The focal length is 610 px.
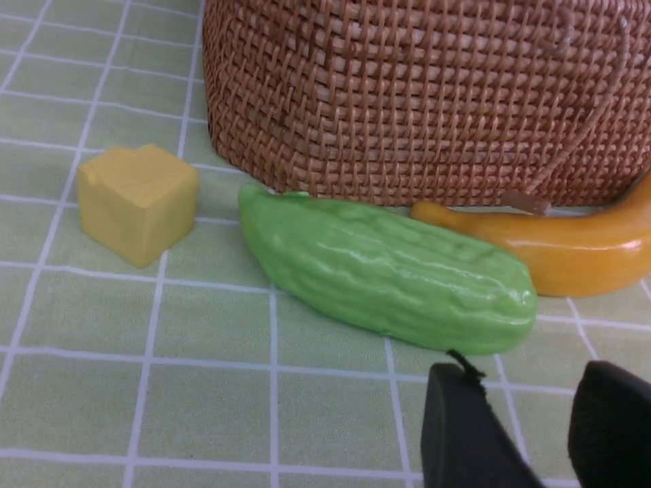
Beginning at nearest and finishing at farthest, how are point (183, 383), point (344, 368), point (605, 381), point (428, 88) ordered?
point (605, 381), point (183, 383), point (344, 368), point (428, 88)

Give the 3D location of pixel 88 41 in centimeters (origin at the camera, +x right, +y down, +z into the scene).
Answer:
(-14.1, -12.1, 36.0)

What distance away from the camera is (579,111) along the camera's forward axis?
0.975 ft

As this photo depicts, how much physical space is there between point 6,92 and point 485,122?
0.240 metres

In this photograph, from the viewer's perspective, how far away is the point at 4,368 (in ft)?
0.682

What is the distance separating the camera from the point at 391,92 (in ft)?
0.875

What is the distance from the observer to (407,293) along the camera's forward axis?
23.4cm

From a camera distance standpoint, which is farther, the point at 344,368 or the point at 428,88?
the point at 428,88

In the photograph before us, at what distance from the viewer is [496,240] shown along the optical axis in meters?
0.272

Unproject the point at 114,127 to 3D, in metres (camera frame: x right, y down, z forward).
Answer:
(-0.109, -0.060, 0.311)

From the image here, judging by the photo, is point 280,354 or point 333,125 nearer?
point 280,354

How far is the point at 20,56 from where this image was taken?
1.095ft

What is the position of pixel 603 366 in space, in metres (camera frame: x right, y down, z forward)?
(0.050, 0.022, 0.114)

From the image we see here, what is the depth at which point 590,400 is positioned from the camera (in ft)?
0.375

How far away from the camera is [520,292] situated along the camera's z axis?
0.244 meters

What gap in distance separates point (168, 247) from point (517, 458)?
0.665 ft

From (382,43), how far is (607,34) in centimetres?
9.9

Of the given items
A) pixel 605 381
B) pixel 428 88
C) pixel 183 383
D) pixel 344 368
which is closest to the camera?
pixel 605 381

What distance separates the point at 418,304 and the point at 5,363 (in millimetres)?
151

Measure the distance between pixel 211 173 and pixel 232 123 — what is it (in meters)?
0.027

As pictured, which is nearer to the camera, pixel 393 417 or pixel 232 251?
pixel 393 417

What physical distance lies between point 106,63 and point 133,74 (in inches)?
0.71

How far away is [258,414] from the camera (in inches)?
8.64
